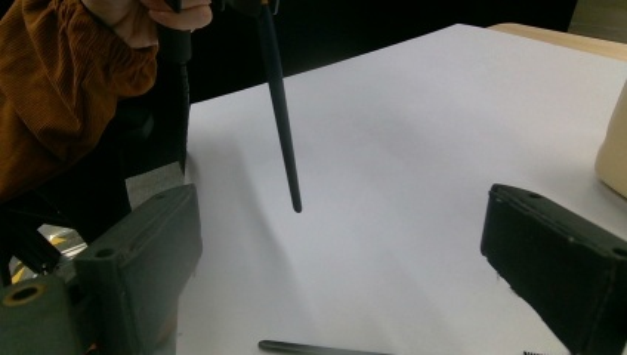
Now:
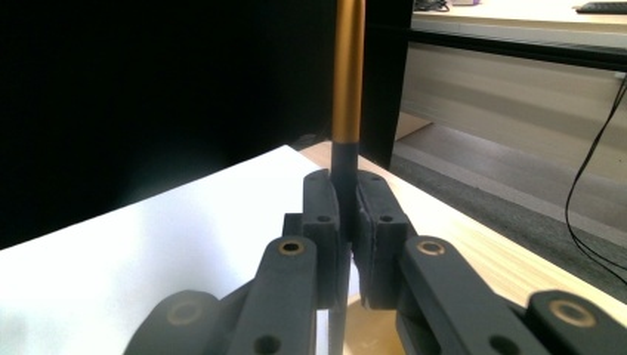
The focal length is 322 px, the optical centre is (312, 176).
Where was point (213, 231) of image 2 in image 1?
[402, 80]
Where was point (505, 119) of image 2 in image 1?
out of view
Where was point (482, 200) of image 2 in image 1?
out of view
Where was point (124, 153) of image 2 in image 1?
[289, 48]
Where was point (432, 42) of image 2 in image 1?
out of view
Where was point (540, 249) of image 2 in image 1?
out of view
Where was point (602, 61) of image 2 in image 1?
out of view
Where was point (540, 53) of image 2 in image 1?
out of view
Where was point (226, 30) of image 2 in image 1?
out of view
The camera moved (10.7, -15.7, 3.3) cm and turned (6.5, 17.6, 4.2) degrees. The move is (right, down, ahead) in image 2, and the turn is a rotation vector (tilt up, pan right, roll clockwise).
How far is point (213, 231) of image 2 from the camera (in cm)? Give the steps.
In image 1: (402, 80)
Lens distortion: small
Corrected for the turn = (402, 80) rotated by (-6.5, -17.6, -4.2) degrees = (294, 119)
Shift in y = 119 − 231 = -112 px
Pixels from centre = 119 − 176 = -57 px
Depth = (focal length × move down − pixels from centre × move ahead) ÷ shift = (322 × (-15.7) − (-57) × 3.3) ÷ (-112) = (-5055.4 − (-188.1)) ÷ (-112) = -4867.3 ÷ (-112) = 43.5 cm
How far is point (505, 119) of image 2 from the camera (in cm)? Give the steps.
In image 1: out of view, so can't triangulate
Depth by eye ≈ 127.0 cm
